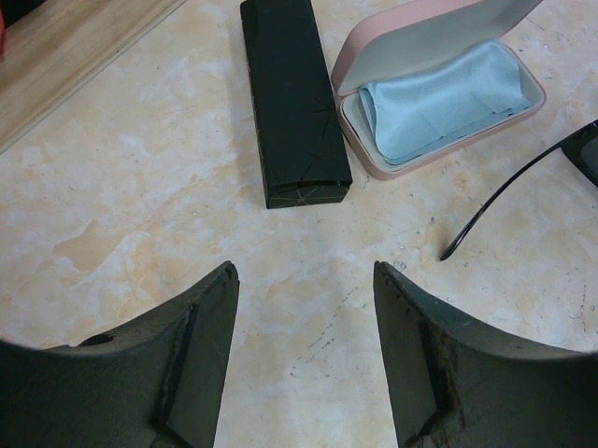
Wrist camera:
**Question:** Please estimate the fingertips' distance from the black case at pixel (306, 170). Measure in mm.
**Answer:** Distance is 85 millimeters.

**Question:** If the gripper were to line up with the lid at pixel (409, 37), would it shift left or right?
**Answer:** Should be right.

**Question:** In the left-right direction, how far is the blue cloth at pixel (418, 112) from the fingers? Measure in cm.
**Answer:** Should be 8.5 centimeters right.

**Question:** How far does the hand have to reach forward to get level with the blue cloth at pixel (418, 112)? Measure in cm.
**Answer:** Approximately 16.5 centimeters.

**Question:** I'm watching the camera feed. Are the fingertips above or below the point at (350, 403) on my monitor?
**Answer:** The fingertips appear above the point at (350, 403) in the picture.

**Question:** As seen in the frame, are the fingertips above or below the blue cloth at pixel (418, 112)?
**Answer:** In the frame, the fingertips are below the blue cloth at pixel (418, 112).

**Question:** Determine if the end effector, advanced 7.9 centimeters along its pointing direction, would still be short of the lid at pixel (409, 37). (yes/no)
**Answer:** Yes.

